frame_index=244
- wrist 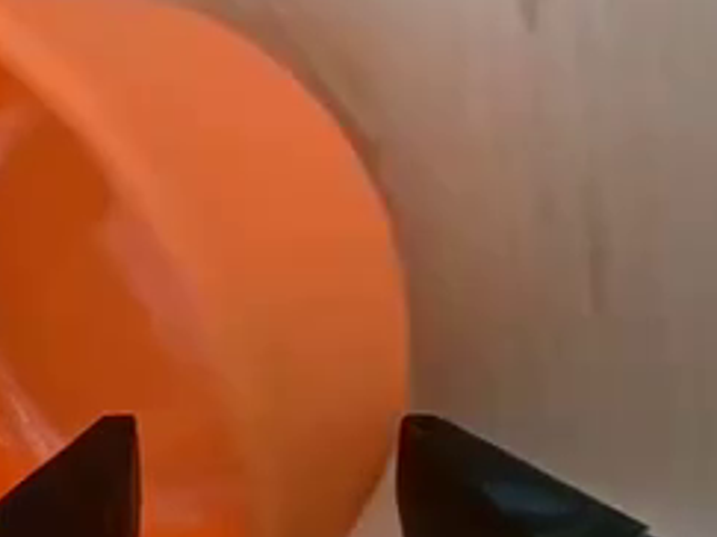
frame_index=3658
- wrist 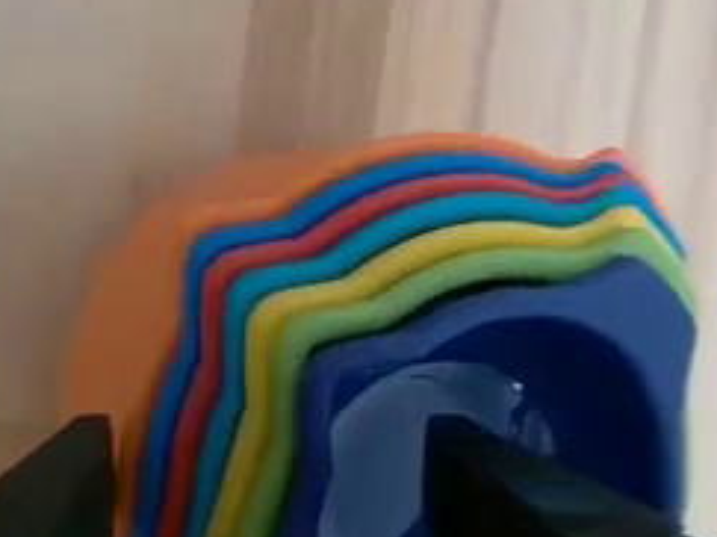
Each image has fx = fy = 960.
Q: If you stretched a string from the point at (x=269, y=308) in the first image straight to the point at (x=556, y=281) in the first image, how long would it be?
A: 0.037 m
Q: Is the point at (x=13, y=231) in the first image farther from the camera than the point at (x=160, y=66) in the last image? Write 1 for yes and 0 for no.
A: 0
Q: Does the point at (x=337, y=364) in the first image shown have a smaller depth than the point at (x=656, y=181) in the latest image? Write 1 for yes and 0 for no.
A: 1
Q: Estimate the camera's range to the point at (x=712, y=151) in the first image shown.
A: 0.102 m
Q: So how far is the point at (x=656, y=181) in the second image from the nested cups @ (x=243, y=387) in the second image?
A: 0.147 m
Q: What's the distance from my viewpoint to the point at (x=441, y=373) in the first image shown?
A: 0.117 m
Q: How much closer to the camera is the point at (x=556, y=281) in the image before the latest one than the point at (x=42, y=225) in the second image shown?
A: 0.040 m
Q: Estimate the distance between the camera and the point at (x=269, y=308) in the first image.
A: 0.086 m
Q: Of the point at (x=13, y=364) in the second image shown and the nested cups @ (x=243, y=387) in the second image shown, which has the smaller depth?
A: the nested cups @ (x=243, y=387) in the second image shown
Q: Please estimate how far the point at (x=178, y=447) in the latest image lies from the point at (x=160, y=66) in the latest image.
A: 0.079 m
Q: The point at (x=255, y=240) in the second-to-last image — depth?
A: 0.087 m
